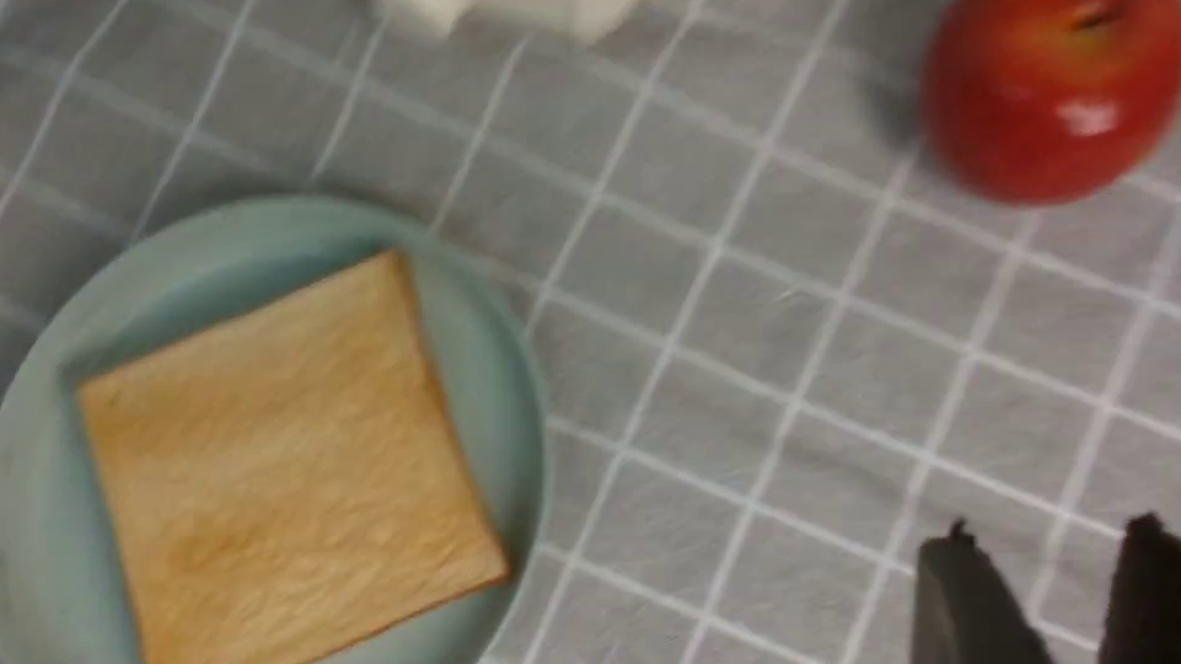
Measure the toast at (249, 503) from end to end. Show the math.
True size ≈ 10.9 cm
Opposite edges: (121, 560), (449, 417)
Apparent size = sqrt((449 - 121)^2 + (560 - 417)^2) = 358 px
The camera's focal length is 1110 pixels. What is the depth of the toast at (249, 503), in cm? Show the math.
Distance from the camera = focal length * true size / apparent size = 1110 * 10.9 / 358 = 33.8 cm
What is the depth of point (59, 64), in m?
0.40
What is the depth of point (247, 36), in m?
0.41
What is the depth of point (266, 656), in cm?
33.9
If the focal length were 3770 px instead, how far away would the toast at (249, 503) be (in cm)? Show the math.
Distance from the camera = focal length * true size / apparent size = 3770 * 10.9 / 358 = 114.8 cm
